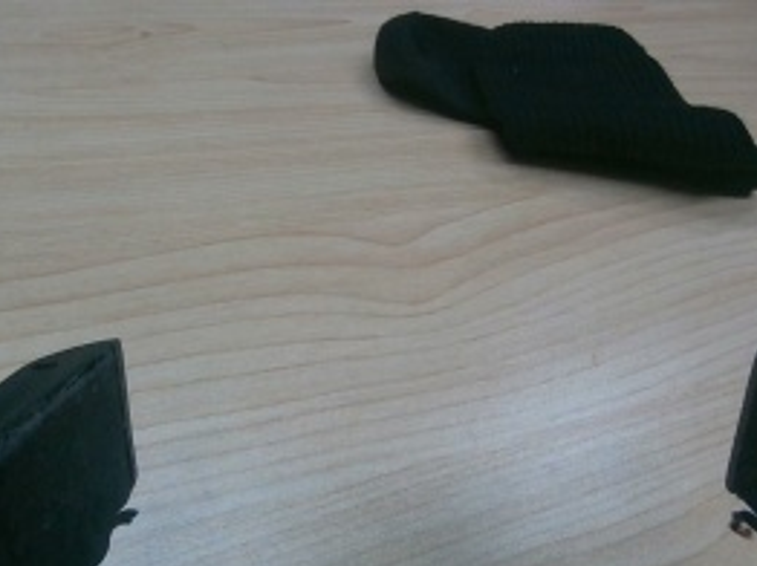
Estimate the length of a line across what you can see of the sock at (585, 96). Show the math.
Real size ≈ 13.7 cm
Edges: (375, 58), (747, 127)
Size in pixels = √((747 − 375)² + (127 − 58)²) = 378 px
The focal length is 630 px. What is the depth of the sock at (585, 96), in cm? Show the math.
Distance from the camera = focal length × real size ÷ size in pixels = 630 × 13.7 ÷ 378 = 22.8 cm
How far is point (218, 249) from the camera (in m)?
0.184
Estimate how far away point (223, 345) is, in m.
0.160
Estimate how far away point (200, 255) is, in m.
0.181
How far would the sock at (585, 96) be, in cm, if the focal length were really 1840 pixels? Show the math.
Distance from the camera = focal length × real size ÷ size in pixels = 1840 × 13.7 ÷ 378 = 66.7 cm
